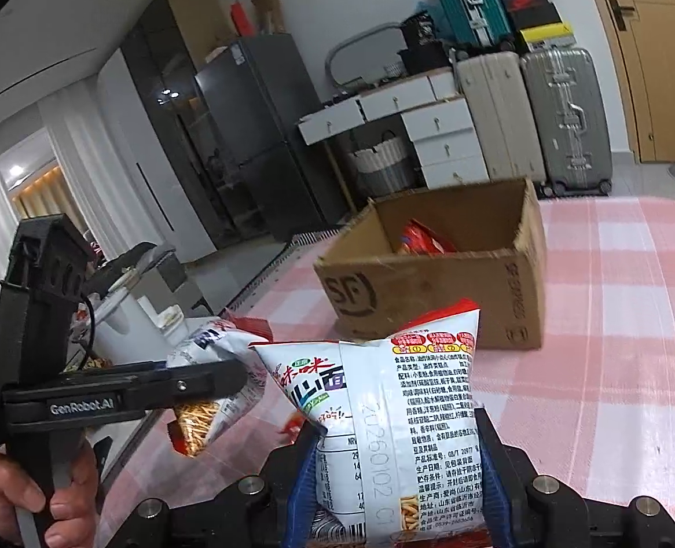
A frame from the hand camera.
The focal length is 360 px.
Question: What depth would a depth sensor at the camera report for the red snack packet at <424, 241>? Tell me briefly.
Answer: Looks like 38.0 centimeters.

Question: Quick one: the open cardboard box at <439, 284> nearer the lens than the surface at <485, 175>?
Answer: yes

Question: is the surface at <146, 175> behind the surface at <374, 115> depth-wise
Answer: yes

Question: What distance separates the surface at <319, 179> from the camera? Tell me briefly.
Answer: I'd estimate 225.8 centimeters.

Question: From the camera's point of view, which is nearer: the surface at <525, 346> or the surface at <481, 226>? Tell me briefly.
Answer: the surface at <525, 346>

